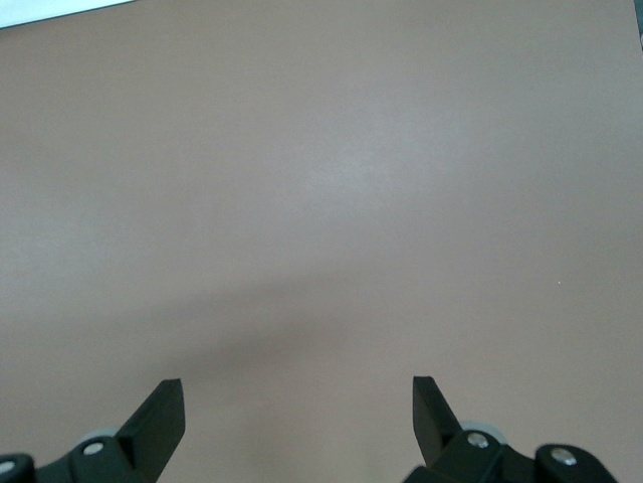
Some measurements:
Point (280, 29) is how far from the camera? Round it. around 0.62 metres
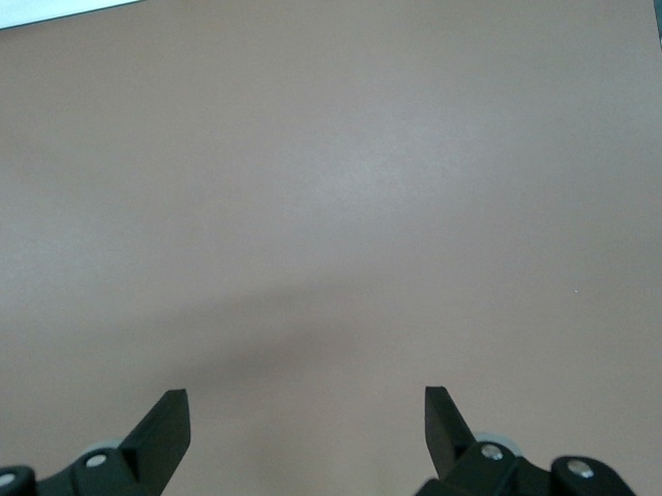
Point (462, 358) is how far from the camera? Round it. around 0.65 metres
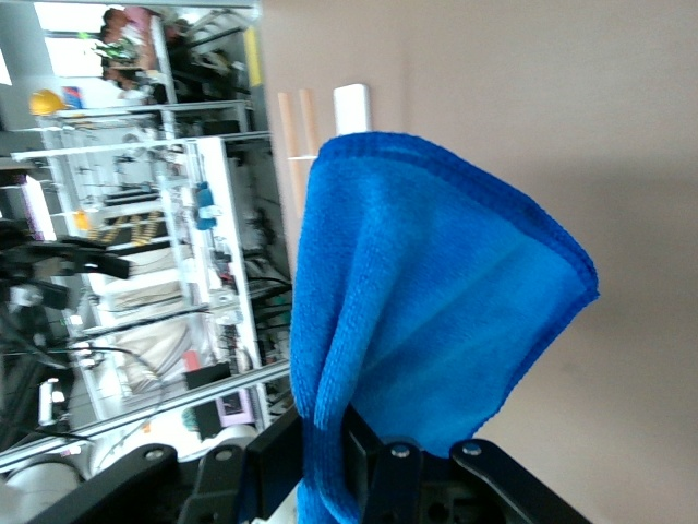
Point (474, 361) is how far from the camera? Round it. around 0.16 metres
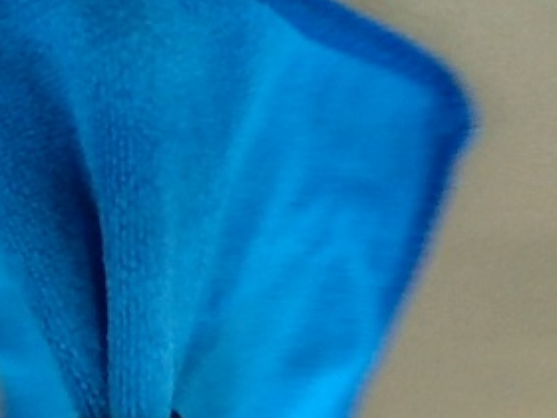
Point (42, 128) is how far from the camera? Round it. around 0.14 metres
